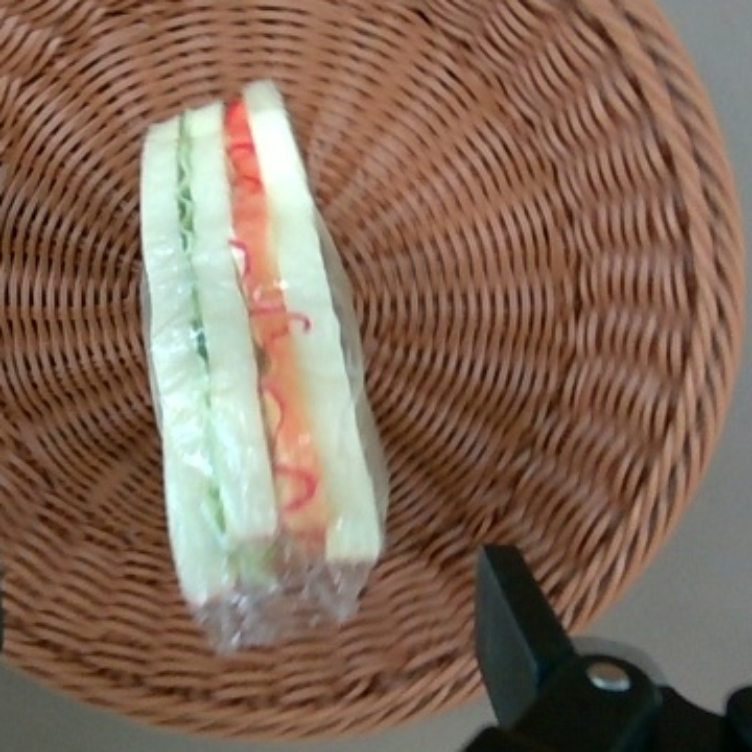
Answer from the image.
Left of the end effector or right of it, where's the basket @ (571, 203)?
Right, that's it.
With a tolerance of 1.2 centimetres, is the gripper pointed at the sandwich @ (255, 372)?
no
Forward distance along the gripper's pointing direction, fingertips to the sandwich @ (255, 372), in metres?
Estimated 0.045 metres.
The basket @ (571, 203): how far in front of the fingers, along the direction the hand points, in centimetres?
The basket @ (571, 203) is 12.8 centimetres ahead.
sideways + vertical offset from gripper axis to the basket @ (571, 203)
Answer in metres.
Shift 0.105 metres to the right and 0.064 metres up.
